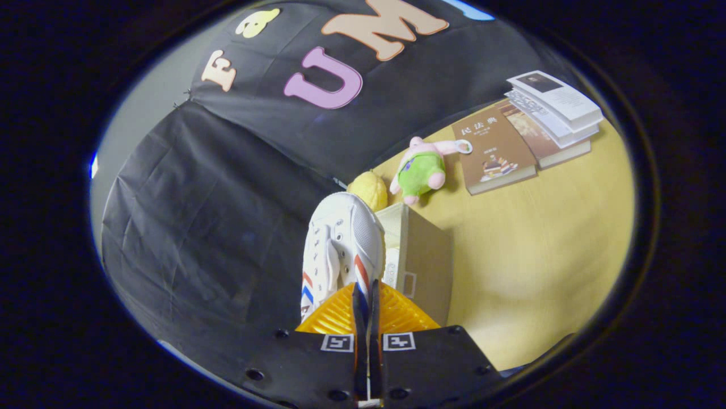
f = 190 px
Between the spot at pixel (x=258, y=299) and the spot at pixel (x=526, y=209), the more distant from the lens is the spot at pixel (x=258, y=299).
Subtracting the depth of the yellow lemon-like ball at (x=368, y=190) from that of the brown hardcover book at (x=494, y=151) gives -26 cm.
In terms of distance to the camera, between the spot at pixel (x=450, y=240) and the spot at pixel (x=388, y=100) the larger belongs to the spot at pixel (x=388, y=100).
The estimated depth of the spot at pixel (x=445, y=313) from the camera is 27 cm.
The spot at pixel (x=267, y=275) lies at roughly 67 cm from the camera.
